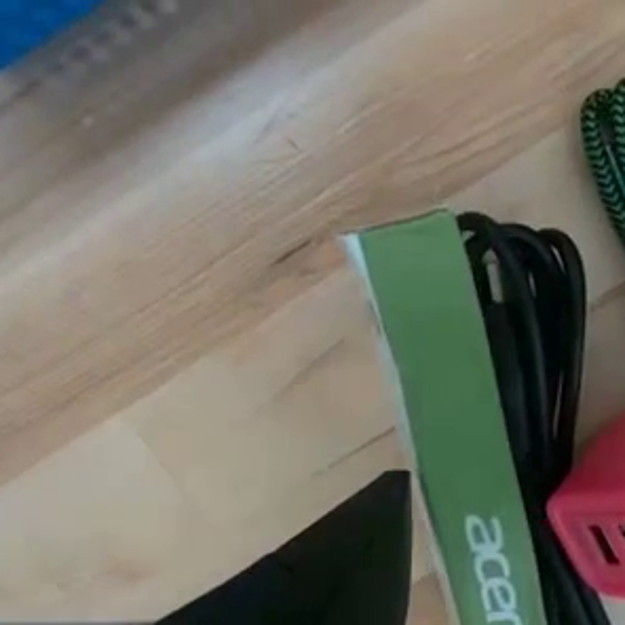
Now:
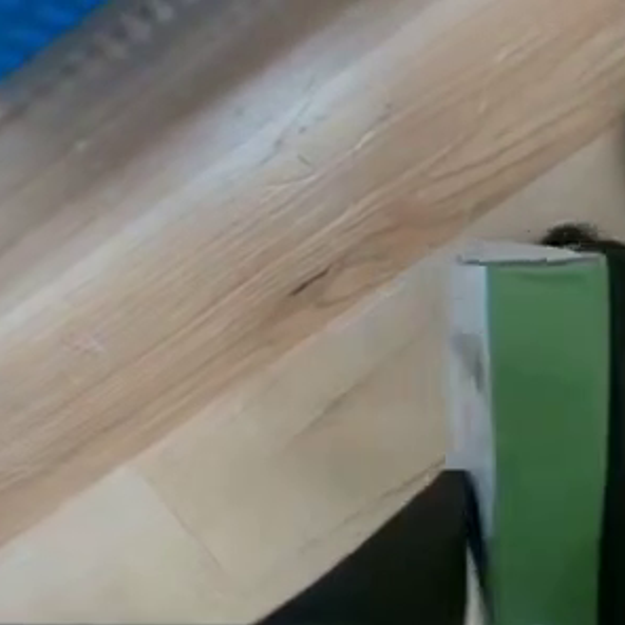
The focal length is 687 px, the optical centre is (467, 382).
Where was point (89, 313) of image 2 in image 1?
[89, 273]
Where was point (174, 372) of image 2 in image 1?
[165, 330]
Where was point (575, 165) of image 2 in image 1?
[532, 156]
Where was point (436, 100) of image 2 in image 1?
[411, 94]
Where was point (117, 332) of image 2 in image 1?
[114, 292]
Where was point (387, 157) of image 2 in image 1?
[366, 142]
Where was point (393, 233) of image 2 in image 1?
[370, 210]
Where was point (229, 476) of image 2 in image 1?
[213, 428]
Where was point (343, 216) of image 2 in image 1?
[325, 193]
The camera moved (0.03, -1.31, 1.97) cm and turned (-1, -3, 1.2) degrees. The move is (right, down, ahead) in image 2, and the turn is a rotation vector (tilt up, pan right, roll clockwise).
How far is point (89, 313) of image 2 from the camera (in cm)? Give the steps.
In image 1: (89, 273)
Lens distortion: small
Corrected for the turn = (89, 273) rotated by (1, 3, -1.2) degrees = (131, 271)
Parallax in x = 131 − 89 = 42 px
Pixels from centre = 131 − 467 = -336 px
Depth = (focal length × move right − pixels from centre × move ahead) ÷ parallax = (687 × 0.03 − (-336) × 1.97) ÷ 42 = (20.61 − (-661.92)) ÷ 42 = 682.53 ÷ 42 = 16.3 cm
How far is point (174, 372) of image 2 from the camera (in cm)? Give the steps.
In image 1: (165, 330)
Lens distortion: small
Corrected for the turn = (165, 330) rotated by (1, 3, -1.2) degrees = (205, 325)
Parallax in y = 325 − 372 = -47 px
Pixels from centre = 325 − 382 = -57 px
Depth = (focal length × move down − pixels from centre × move ahead) ÷ parallax = (687 × (-1.31) − (-57) × 1.97) ÷ (-47) = (-899.97 − (-112.29)) ÷ (-47) = -787.68 ÷ (-47) = 16.8 cm
